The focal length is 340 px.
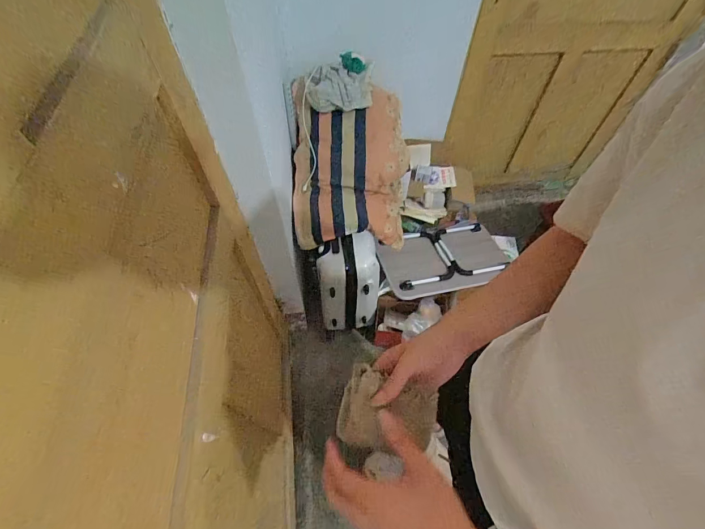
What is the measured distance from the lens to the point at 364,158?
124.2 cm

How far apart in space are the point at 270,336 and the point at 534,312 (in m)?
1.09

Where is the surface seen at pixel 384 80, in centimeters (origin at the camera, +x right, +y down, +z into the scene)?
(11.8, -67.8, 124.8)

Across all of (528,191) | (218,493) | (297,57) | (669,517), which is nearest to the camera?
(669,517)

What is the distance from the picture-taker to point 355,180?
1218 millimetres

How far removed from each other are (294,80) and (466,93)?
2.414ft

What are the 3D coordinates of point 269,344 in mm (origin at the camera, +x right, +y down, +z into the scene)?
(-331, 318, 1347)

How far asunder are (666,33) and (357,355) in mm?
1727

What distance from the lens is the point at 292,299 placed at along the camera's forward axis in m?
1.37

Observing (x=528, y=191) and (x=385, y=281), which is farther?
(x=528, y=191)

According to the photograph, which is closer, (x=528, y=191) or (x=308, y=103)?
(x=308, y=103)

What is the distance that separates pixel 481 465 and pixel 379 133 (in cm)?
111.0

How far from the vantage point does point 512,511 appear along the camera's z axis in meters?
0.36

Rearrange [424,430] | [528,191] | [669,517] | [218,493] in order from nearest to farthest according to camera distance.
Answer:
[669,517] < [424,430] < [218,493] < [528,191]

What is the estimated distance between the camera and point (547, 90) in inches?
61.50

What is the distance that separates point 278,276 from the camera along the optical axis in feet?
4.30

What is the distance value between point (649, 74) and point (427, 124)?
0.89 meters

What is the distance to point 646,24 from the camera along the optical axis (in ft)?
4.12

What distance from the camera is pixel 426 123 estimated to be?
151.9cm

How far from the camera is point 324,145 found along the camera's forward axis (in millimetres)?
1146

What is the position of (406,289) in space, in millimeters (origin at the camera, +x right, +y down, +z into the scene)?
(229, 104, 1436)

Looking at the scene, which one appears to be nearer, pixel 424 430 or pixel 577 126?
pixel 424 430

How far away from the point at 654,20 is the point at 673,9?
0.168ft
